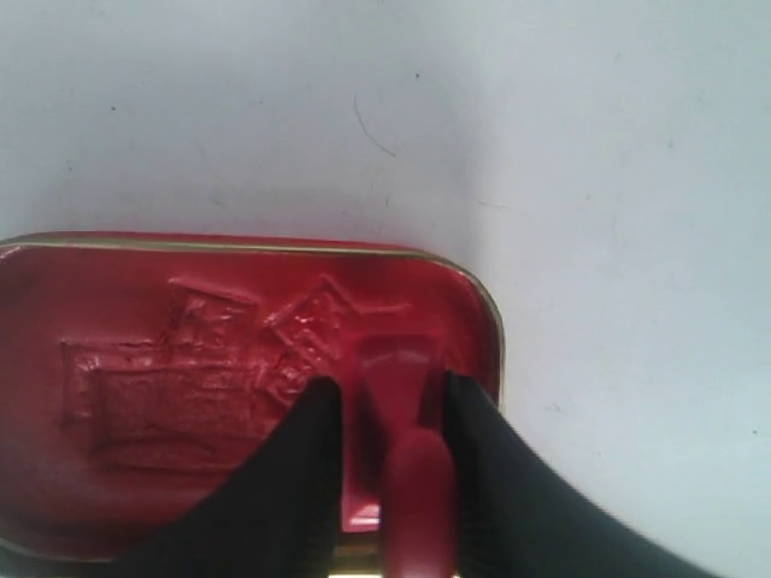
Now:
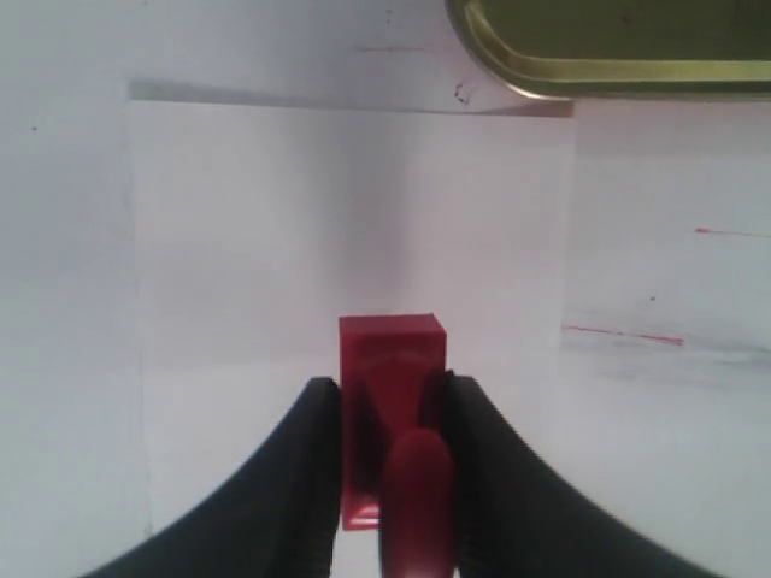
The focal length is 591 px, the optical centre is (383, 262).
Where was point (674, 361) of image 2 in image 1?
out of view
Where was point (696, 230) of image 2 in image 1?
out of view
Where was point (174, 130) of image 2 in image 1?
out of view
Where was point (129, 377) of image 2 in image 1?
out of view
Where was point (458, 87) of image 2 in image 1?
out of view
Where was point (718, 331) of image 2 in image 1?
out of view
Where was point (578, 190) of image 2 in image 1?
out of view
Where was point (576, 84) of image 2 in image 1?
out of view
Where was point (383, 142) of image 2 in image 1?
out of view
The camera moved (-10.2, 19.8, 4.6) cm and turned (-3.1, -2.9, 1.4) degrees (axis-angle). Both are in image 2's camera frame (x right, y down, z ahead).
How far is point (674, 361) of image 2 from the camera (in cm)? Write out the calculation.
In image 1: out of view, so can't triangulate
Depth ≈ 16.3 cm
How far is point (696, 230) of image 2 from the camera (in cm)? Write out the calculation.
In image 1: out of view, so can't triangulate
Depth ≈ 15.7 cm
